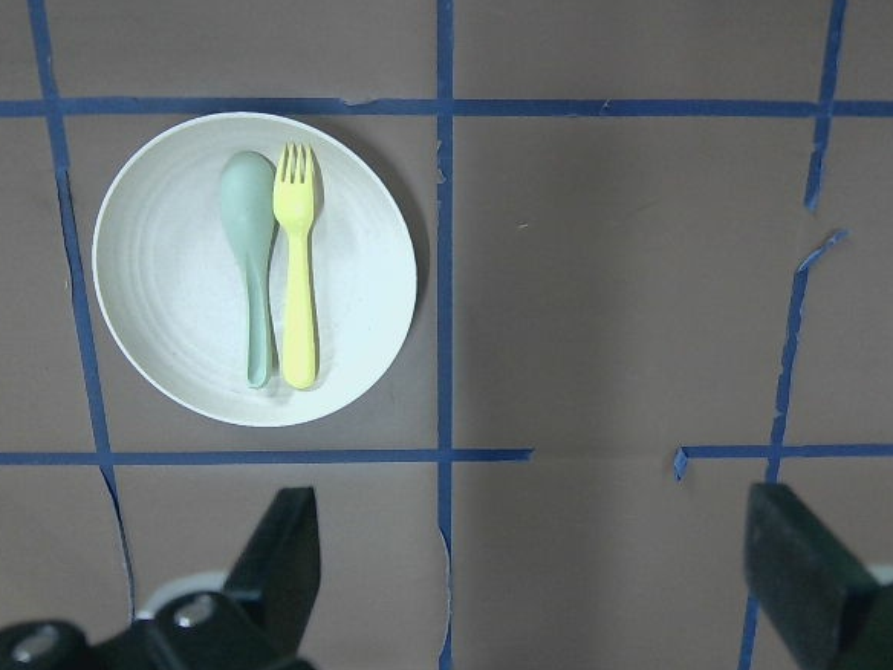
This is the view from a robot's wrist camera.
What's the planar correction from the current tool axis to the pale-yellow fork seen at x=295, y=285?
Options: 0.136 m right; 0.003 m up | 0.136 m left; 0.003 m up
0.136 m left; 0.003 m up

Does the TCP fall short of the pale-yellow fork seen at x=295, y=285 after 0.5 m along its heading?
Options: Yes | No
No

